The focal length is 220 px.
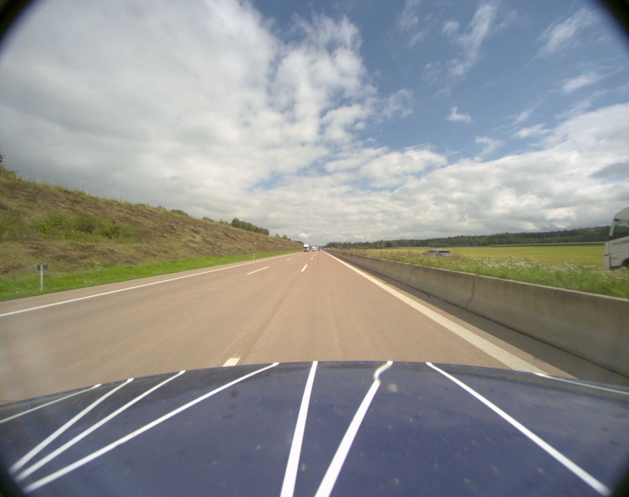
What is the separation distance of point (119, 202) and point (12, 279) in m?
24.7

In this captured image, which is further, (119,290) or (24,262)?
(24,262)

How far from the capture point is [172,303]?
7293 mm

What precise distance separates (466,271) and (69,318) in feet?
36.0

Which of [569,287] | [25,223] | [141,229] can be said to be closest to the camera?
[569,287]

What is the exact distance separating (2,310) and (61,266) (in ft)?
31.8

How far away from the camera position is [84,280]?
13.9 m

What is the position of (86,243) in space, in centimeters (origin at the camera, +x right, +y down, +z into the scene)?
(-1871, -60, 1803)

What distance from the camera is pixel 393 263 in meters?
11.1

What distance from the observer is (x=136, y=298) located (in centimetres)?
847

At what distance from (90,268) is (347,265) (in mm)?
19357

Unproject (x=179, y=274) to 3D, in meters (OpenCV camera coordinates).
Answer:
(-10.36, 1.80, 16.77)

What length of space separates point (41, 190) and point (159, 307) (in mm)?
27645

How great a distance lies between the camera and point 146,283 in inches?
500

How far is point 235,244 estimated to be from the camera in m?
50.5

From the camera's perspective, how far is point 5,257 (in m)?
12.5

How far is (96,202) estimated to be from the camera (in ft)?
88.2

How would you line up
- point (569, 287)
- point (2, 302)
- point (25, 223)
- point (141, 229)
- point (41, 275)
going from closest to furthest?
point (569, 287)
point (2, 302)
point (41, 275)
point (25, 223)
point (141, 229)

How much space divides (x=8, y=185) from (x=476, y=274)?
33995 millimetres

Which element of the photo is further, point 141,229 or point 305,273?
point 141,229

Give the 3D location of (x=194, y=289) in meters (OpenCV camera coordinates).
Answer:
(-5.42, 1.73, 9.84)

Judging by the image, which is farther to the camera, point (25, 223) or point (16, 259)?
point (25, 223)

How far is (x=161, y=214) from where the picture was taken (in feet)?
127
